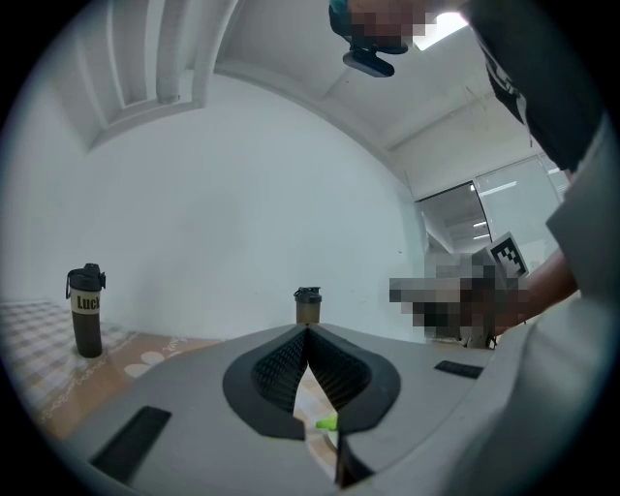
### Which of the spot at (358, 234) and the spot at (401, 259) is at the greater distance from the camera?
the spot at (401, 259)

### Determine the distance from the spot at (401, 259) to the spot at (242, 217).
approximately 143.9 centimetres

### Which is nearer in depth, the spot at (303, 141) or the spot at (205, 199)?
the spot at (205, 199)

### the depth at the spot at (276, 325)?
approximately 57.7 centimetres

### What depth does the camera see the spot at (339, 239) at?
approximately 87.9 centimetres

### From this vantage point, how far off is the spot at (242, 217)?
approximately 58.4 centimetres

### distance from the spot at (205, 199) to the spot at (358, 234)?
approximately 91.6 centimetres

